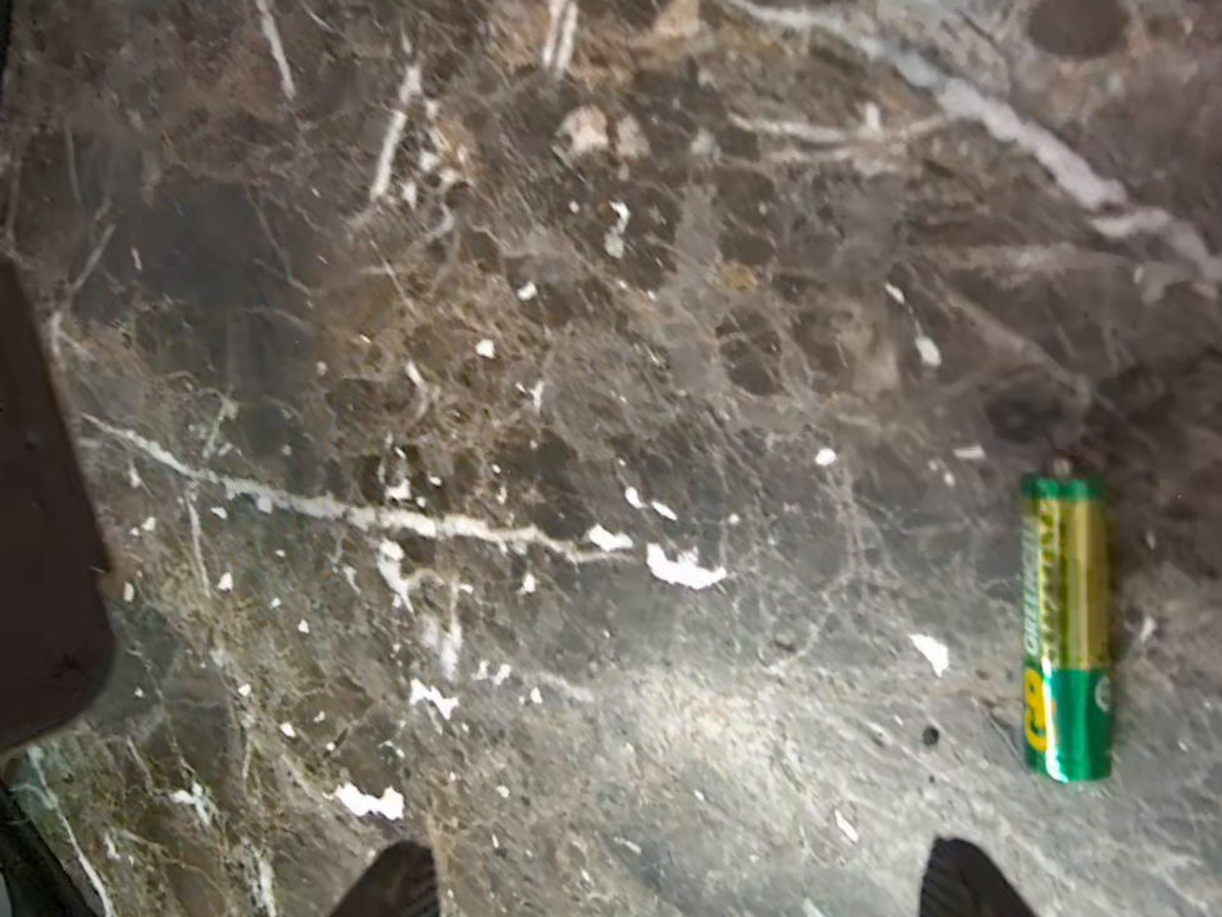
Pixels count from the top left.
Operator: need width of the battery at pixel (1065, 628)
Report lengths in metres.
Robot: approximately 0.015 metres
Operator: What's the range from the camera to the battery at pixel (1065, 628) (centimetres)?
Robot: approximately 13.9 centimetres
